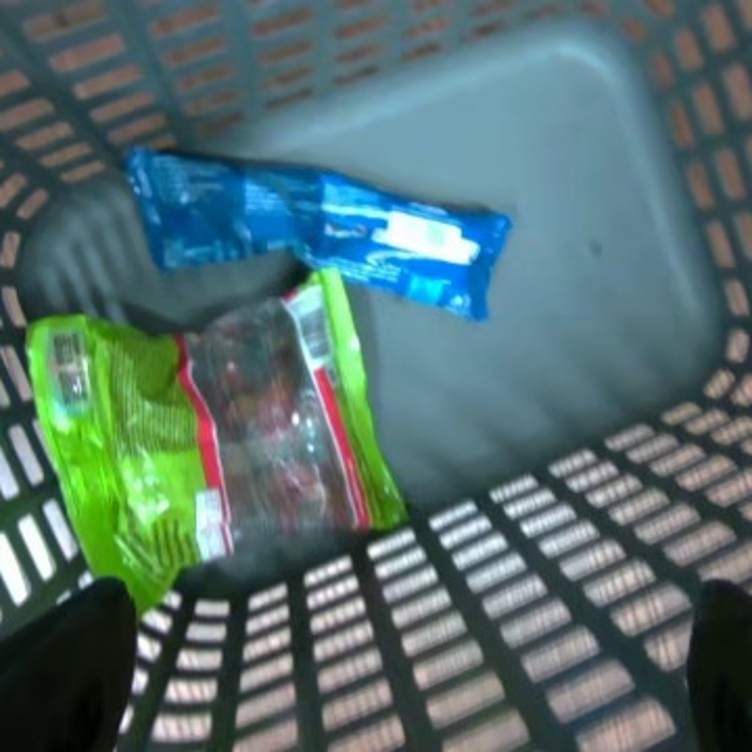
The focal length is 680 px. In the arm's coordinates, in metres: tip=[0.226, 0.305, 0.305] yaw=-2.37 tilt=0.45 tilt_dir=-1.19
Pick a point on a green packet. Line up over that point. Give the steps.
Green packet: pixel (207, 427)
Going straight down, the gripper lands at: (310, 426)
Offset right in the image ~ -0.049 m
Offset up in the image ~ 0.001 m
Image right, in the arm's axes = (cos(yaw), sin(yaw)) = (cos(-2.37), sin(-2.37)) = (-0.717, -0.697)
Image up, in the arm's axes = (-sin(yaw), cos(yaw)) = (0.697, -0.717)
Move = offset right * image right + offset up * image up = -0.049 * (-0.717, -0.697) + 0.001 * (0.697, -0.717) = (0.036, 0.033) m
Goal = tip + move = (0.226, 0.305) + (0.036, 0.033) = (0.262, 0.338) m
Distance to move = sqrt(0.036**2 + 0.033**2) = 0.049 m
Lined up already (within 0.02 m)? 0.049 >= 0.02, so no
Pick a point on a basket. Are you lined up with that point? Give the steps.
Basket: pixel (746, 404)
Going straight down, the gripper lands at: (310, 426)
Offset right in the image ~ 0.225 m
Offset up in the image ~ 0.011 m
Image right, in the arm's axes = (cos(yaw), sin(yaw)) = (cos(-2.37), sin(-2.37)) = (-0.717, -0.697)
Image up, in the arm's axes = (-sin(yaw), cos(yaw)) = (0.697, -0.717)
Move = offset right * image right + offset up * image up = 0.225 * (-0.717, -0.697) + 0.011 * (0.697, -0.717) = (-0.154, -0.165) m
Goal = tip + move = (0.226, 0.305) + (-0.154, -0.165) = (0.072, 0.140) m
Distance to move = sqrt((-0.154)**2 + (-0.165)**2) = 0.226 m
Lined up (within 0.02 m)? 0.226 >= 0.02, so no
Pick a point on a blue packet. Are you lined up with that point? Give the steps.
Blue packet: pixel (230, 209)
Going straight down, the gripper lands at: (310, 426)
Offset right in the image ~ -0.038 m
Offset up in the image ~ 0.106 m
Image right, in the arm's axes = (cos(yaw), sin(yaw)) = (cos(-2.37), sin(-2.37)) = (-0.717, -0.697)
Image up, in the arm's axes = (-sin(yaw), cos(yaw)) = (0.697, -0.717)
Move = offset right * image right + offset up * image up = -0.038 * (-0.717, -0.697) + 0.106 * (0.697, -0.717) = (0.101, -0.050) m
Goal = tip + move = (0.226, 0.305) + (0.101, -0.050) = (0.327, 0.255) m
Distance to move = sqrt(0.101**2 + (-0.050)**2) = 0.113 m
Lined up (within 0.02 m)? 0.113 >= 0.02, so no
